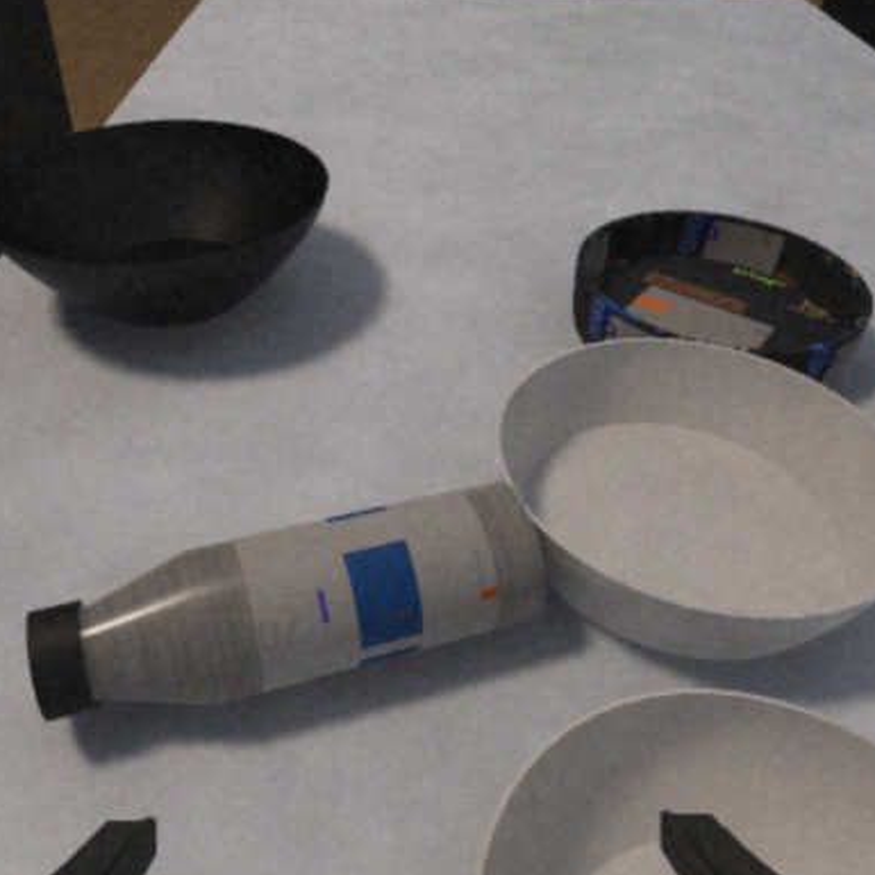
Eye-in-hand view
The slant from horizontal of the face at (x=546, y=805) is 64°.
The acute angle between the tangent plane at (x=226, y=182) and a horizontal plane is 52°.
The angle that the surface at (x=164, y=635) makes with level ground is 42°.
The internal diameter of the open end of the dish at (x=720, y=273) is 12.2 centimeters.
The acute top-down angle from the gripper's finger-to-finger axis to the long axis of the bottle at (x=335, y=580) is 18°.
